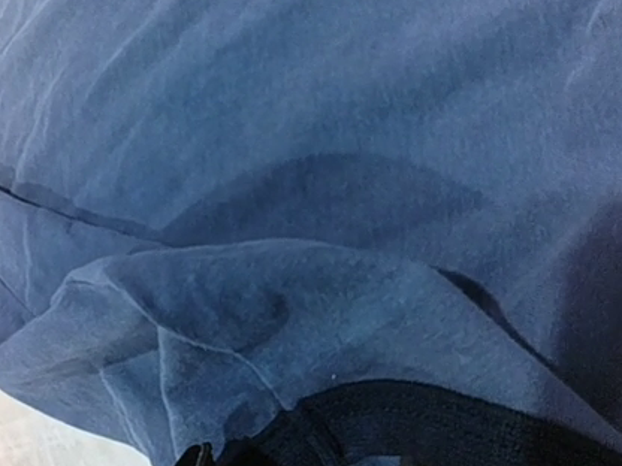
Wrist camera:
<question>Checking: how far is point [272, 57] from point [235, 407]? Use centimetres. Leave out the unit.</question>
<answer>8.8</answer>
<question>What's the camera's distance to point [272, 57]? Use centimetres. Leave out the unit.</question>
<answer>12.3</answer>
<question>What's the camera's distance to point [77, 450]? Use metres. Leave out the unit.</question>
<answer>0.184</answer>
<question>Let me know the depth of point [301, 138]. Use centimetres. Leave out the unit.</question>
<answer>11.8</answer>
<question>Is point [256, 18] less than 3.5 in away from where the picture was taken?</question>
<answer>Nope.</answer>
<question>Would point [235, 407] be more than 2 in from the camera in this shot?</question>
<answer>Yep.</answer>
